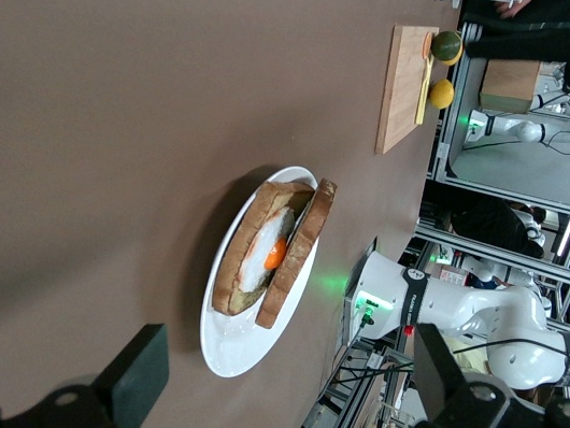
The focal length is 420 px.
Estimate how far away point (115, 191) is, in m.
0.269
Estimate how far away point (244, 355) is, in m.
0.439
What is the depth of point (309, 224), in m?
0.375
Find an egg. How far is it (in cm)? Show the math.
Position in the image: (274, 254)
Endpoints: (246, 291), (288, 207)
Size in pixels = √((288 − 246)² + (291 − 207)²) = 94 px
True size ≈ 8.8 cm
Distance = focal length × true size ÷ size in pixels = 420 × 8.8 ÷ 94 = 39.3 cm
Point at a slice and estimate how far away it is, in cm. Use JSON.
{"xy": [299, 256], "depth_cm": 37.7}
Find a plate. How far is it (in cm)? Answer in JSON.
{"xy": [230, 347], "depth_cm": 41.9}
